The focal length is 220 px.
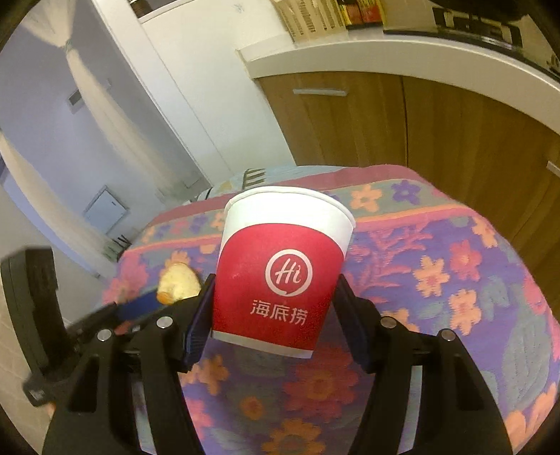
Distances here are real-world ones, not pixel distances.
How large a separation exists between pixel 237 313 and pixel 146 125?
0.830 meters

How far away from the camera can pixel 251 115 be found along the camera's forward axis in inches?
20.90

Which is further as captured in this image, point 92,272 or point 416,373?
point 92,272

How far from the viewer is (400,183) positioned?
17.3cm

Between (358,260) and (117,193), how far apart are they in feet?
6.726

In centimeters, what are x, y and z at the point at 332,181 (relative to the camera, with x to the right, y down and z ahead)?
(5.1, -4.5, 20.9)

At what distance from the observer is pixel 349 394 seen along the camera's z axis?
0.320ft

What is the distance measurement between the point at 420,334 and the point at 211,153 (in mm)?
559

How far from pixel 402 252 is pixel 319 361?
0.093 meters

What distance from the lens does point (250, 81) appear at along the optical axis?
47.9 cm

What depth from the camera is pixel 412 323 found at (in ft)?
0.354

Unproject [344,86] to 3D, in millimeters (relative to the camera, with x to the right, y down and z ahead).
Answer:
(111, -242, 310)

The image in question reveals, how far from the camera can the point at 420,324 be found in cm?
10.5

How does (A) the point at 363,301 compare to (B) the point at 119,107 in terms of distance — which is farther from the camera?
(B) the point at 119,107

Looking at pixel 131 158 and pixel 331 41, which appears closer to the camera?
pixel 331 41

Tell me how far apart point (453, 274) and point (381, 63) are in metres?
0.277

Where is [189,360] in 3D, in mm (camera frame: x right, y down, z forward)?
(-33, 49, 64)

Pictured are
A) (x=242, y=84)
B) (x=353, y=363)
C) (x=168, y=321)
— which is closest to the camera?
(x=168, y=321)

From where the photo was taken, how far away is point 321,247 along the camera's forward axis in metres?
0.099

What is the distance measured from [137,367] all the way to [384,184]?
0.214 m

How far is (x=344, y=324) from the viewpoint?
0.303ft

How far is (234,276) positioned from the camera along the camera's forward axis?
9.7cm

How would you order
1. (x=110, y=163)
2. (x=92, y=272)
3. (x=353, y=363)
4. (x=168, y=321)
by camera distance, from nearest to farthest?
(x=168, y=321), (x=353, y=363), (x=92, y=272), (x=110, y=163)
